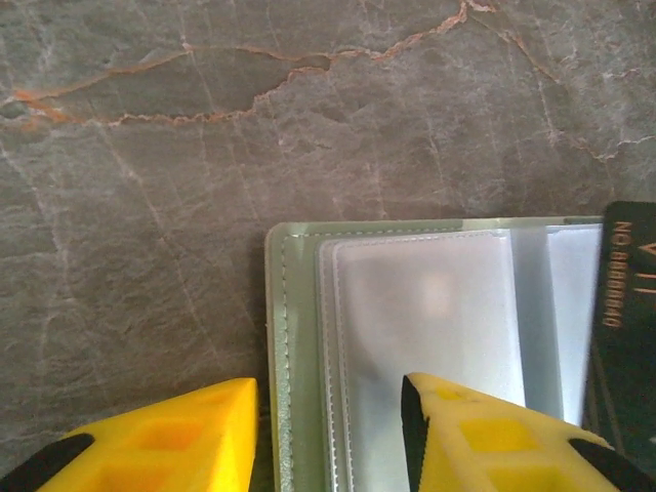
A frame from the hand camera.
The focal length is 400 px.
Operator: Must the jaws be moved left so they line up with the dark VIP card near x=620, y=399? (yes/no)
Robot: no
